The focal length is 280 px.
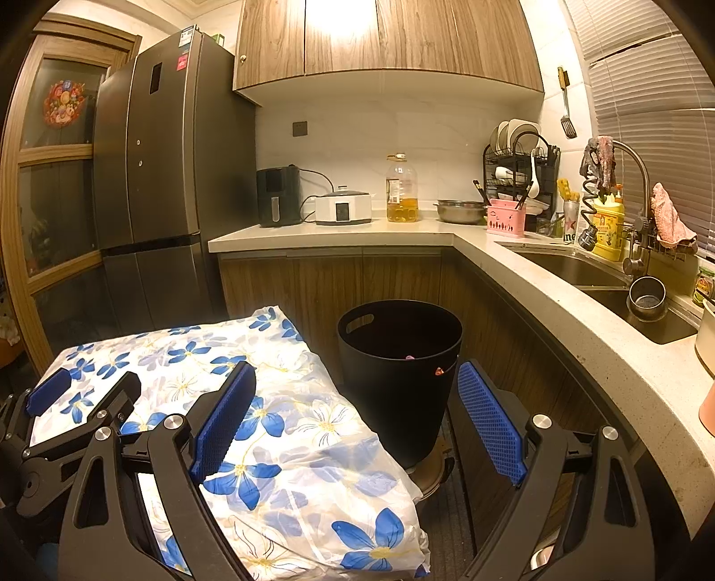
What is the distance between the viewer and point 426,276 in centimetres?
101.9

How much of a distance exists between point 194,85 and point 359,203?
36.01 inches

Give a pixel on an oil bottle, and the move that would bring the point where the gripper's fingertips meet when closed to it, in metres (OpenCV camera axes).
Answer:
(401, 190), offset (0.212, -0.513, 1.093)

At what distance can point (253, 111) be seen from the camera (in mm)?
1251

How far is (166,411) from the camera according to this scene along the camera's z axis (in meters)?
0.336

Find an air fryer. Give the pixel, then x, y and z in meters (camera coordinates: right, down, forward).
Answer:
(277, 197), at (-0.371, -0.451, 1.223)

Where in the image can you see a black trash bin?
[400, 358]

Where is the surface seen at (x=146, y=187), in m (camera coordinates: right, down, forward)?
(-0.854, -0.426, 0.825)

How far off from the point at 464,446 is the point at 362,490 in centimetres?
61.3

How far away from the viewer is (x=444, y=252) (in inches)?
38.63

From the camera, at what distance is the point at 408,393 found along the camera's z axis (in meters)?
0.397

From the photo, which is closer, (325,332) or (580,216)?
(580,216)

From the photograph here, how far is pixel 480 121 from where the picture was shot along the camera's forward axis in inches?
48.68

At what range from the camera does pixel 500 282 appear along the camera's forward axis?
0.528 meters

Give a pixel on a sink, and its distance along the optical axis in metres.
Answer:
(581,273), 0.699 metres

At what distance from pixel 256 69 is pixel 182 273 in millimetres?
1001

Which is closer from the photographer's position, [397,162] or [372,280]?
[372,280]

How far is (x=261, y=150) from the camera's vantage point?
139.2 centimetres

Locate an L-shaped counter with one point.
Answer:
[492, 242]

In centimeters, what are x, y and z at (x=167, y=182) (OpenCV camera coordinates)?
(-72.5, -42.4, 81.8)

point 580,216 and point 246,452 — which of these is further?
point 580,216

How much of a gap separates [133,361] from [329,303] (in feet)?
2.473
